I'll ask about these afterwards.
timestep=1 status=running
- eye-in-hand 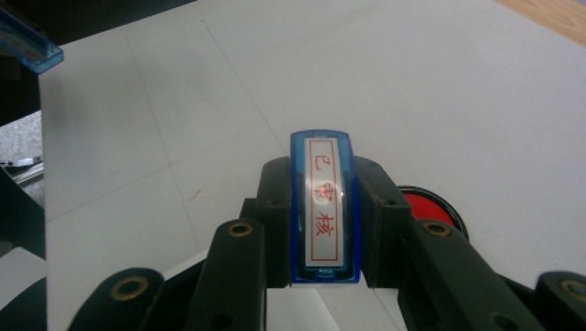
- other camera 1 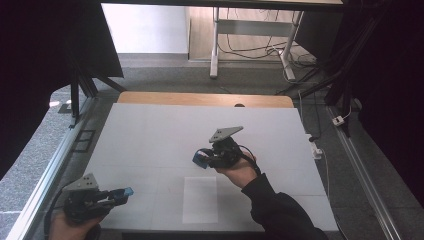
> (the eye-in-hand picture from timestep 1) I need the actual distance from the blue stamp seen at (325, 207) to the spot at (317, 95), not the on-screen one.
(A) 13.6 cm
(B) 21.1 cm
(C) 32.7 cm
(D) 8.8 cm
(B)
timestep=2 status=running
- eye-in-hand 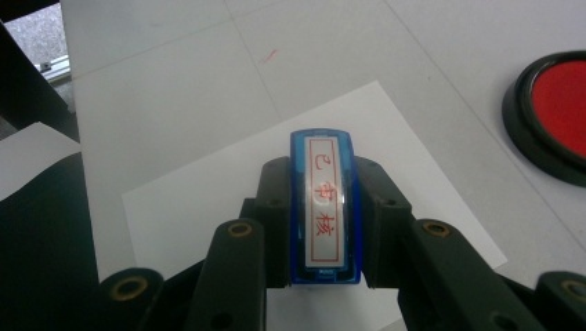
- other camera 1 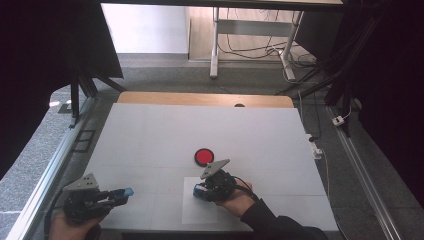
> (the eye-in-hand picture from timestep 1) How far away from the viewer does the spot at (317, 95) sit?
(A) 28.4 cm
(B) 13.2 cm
(A)
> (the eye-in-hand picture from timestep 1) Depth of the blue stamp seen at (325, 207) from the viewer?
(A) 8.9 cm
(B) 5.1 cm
(A)
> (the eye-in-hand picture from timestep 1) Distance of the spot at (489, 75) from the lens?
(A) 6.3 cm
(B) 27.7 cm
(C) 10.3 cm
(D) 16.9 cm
(B)
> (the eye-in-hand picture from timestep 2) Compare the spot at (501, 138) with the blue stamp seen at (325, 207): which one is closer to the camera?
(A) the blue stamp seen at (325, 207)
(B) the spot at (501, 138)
(A)
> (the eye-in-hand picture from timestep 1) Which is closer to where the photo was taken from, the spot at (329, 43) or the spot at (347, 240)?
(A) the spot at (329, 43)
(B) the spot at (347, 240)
(B)
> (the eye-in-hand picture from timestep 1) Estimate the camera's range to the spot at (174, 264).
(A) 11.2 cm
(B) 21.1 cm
(B)
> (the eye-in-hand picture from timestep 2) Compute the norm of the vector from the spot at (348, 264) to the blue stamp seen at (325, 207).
1.7 cm
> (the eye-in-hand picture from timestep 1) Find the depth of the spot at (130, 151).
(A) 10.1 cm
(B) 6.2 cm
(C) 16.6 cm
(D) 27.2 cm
(D)
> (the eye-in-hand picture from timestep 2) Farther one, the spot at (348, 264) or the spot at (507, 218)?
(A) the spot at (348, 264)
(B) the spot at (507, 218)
(B)
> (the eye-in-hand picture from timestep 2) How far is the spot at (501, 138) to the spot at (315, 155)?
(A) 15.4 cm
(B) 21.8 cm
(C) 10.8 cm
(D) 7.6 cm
(C)
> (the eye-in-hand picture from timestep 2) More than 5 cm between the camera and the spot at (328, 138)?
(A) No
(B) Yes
(B)
